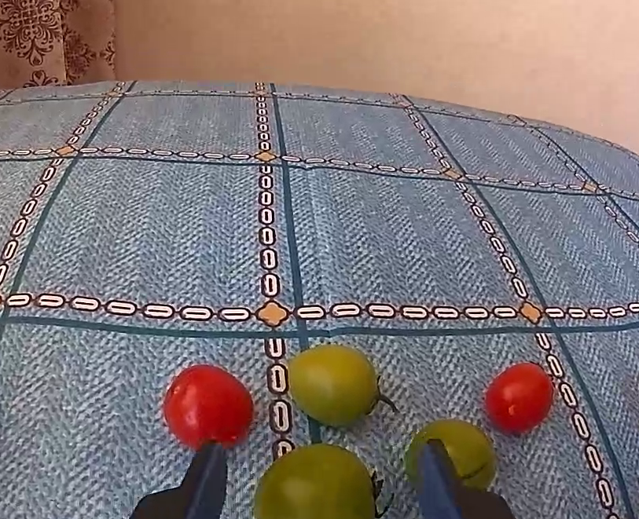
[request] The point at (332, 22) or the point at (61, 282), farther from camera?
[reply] The point at (332, 22) is further away.
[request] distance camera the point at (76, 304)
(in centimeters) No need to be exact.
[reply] Roughly 19 centimeters from the viewpoint.
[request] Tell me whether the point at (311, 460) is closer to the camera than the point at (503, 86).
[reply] Yes
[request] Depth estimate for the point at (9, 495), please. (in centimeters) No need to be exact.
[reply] 12 centimeters or so.
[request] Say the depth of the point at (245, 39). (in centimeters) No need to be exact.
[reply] 95 centimeters, roughly.
